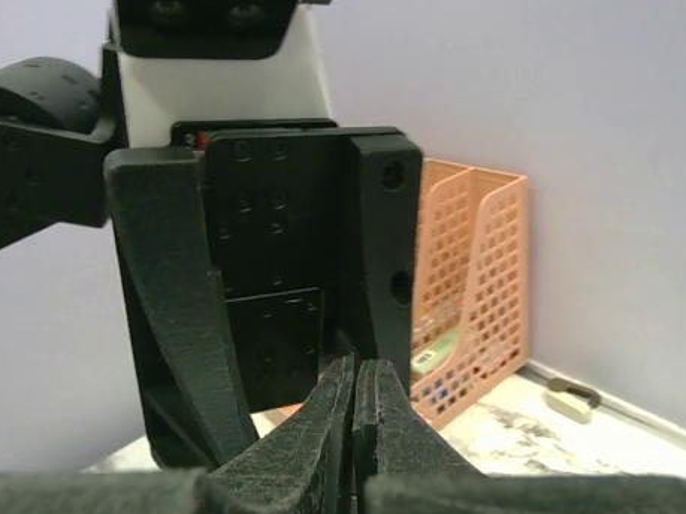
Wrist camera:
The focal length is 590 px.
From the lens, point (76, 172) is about 8.9 inches away.
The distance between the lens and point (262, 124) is 7.0 inches.
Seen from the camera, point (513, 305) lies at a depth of 29.9 inches.
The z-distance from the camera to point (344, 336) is 7.2 inches.
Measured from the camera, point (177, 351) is 5.9 inches away.
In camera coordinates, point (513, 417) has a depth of 28.3 inches.
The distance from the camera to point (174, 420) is 7.0 inches.
